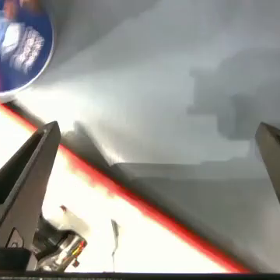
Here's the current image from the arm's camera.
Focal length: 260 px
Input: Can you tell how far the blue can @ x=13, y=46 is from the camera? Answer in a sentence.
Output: The depth is 0.114 m.
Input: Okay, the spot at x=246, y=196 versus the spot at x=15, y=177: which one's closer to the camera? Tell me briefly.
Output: Looks like the spot at x=15, y=177.
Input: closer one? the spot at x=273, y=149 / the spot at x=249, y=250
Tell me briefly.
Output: Should be the spot at x=273, y=149.
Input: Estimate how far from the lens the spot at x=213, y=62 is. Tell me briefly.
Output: Maybe 0.138 m.
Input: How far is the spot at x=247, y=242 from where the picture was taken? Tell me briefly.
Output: 0.137 m.
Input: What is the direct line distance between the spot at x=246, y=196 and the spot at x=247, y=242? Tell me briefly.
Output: ~0.025 m
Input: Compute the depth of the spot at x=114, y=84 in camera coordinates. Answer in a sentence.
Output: It's roughly 0.140 m from the lens.
